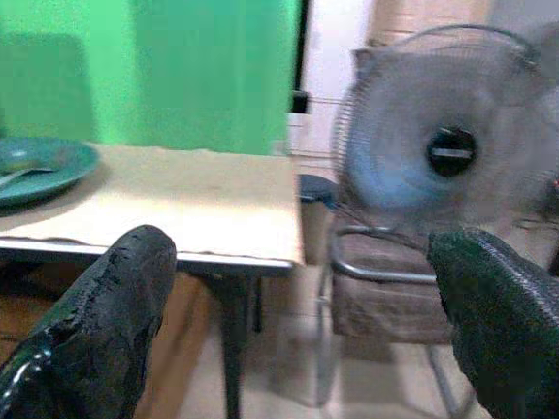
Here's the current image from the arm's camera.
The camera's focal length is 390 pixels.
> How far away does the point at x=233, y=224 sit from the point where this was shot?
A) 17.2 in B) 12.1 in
A
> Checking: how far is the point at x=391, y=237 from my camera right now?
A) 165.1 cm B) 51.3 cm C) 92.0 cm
C
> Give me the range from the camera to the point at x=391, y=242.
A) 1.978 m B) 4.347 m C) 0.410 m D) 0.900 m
D
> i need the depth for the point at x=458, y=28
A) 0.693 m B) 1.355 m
A
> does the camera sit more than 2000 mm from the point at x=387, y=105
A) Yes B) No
B
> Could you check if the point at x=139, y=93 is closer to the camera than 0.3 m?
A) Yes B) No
B
